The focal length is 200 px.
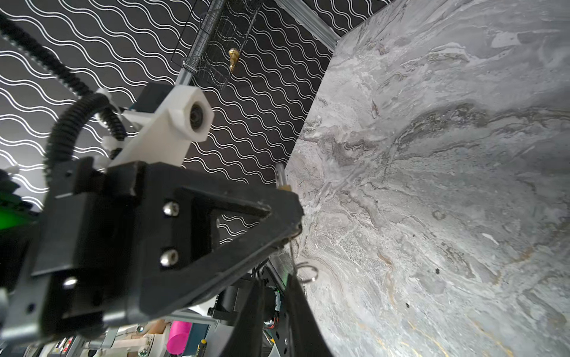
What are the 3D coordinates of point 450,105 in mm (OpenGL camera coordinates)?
(257, 93, -290)

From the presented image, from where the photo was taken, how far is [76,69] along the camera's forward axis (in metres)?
0.49

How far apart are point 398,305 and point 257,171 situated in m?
0.54

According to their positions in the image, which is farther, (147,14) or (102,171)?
(147,14)

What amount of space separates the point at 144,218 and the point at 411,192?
0.33 m

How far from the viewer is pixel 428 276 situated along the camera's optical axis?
0.24 metres

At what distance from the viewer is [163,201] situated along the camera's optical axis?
9.7cm

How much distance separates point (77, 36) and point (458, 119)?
0.80 m

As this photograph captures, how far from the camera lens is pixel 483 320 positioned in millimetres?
192

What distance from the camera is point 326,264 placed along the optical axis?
378mm

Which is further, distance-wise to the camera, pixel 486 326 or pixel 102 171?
pixel 486 326

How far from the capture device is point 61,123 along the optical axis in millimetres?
101

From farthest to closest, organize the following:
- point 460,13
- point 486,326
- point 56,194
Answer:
1. point 460,13
2. point 486,326
3. point 56,194

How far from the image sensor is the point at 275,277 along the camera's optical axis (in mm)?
493

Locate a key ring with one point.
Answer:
[309, 274]

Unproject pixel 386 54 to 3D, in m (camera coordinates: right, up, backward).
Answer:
(0.253, 0.253, -0.453)

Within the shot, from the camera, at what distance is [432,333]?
0.22 m

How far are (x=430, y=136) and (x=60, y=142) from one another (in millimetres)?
396
